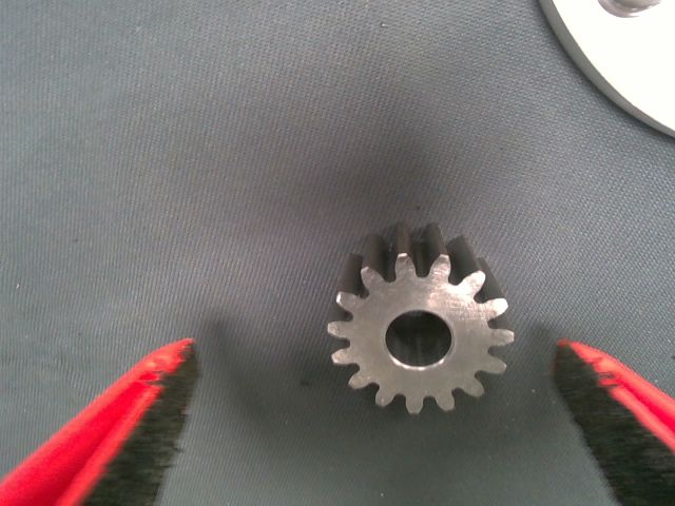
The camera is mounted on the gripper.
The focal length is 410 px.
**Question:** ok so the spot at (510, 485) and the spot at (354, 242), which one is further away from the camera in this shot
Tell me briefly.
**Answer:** The spot at (510, 485).

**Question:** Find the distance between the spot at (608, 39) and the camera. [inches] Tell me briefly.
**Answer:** I'd estimate 3.2in.

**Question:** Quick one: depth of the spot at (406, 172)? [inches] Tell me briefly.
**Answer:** Close to 4.0in.

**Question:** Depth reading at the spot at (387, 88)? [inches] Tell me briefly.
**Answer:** Roughly 3.7in from the viewpoint.

